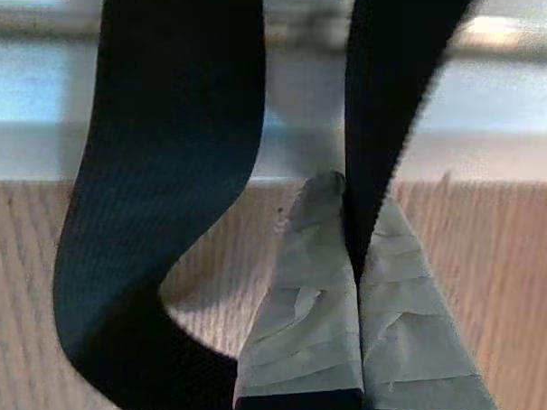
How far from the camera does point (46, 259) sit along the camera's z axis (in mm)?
193

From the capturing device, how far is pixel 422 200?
21.5 cm

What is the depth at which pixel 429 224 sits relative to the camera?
21.8cm

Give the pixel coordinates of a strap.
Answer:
(403,23)

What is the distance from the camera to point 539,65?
0.549 ft

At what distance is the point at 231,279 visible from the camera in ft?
0.669

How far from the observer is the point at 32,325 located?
0.200 m

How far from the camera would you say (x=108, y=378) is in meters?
0.207

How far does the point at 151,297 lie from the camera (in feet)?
0.664
